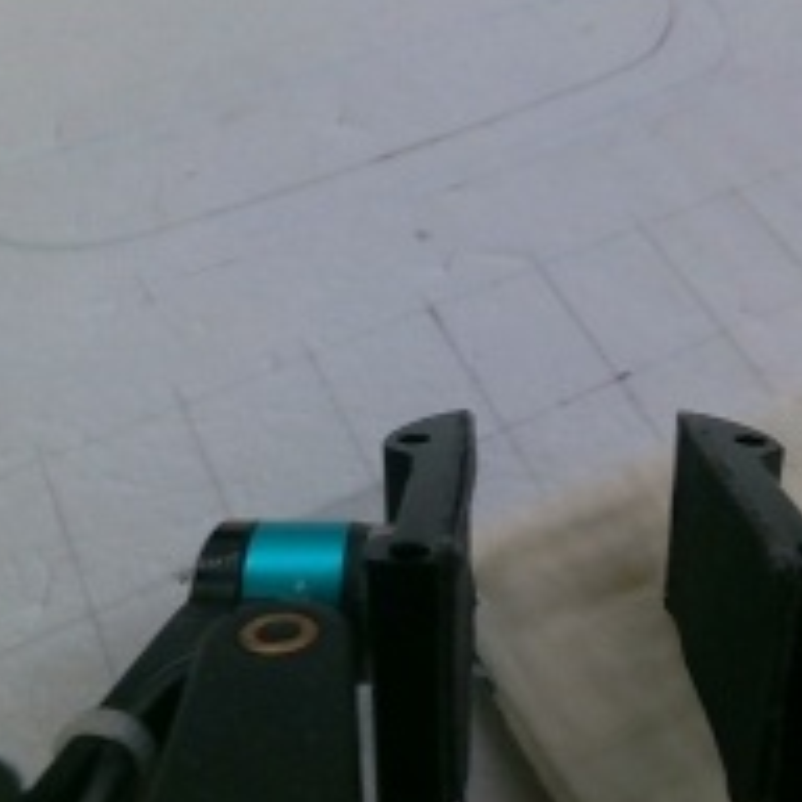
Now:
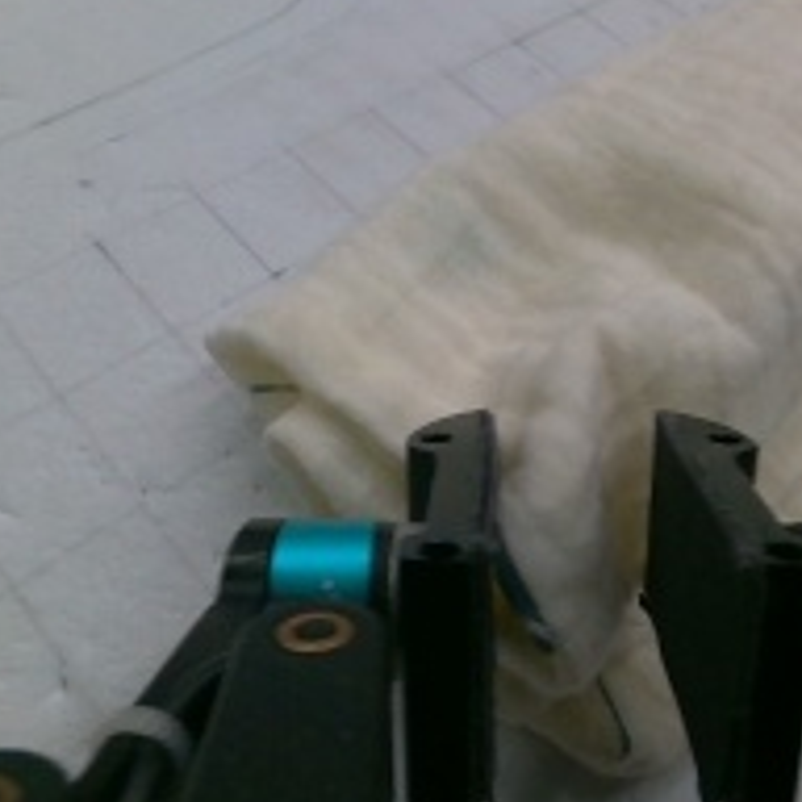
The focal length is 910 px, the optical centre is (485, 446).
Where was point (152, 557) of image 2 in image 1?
hidden
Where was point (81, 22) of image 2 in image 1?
[430, 47]
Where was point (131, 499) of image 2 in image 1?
hidden
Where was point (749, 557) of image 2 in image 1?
on the gripper
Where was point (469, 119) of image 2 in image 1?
out of view
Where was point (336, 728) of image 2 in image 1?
on the gripper
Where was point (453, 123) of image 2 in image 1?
out of view
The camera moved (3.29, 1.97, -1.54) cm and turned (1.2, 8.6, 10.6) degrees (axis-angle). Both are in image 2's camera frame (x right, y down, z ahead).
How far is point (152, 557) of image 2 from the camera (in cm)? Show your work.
Same point in image 1: hidden, so can't triangulate
Estimated depth ≈ 12.5 cm
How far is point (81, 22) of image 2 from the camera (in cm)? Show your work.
Same point in image 1: (430, 47)
Lens distortion: small
With the camera's turn undone = (430, 47) rotated by (-1.2, -8.6, -10.6) degrees = (220, 89)
Shift in x = 220 - 81 = 139 px
Pixels from centre = 220 - 485 = -265 px
Depth = (focal length * move right - pixels from centre * move ahead) / shift = (910 * 3.29 - (-265) * (-1.54)) / 139 = (2993.9 - 408.1) / 139 = 2585.8 / 139 = 18.6 cm
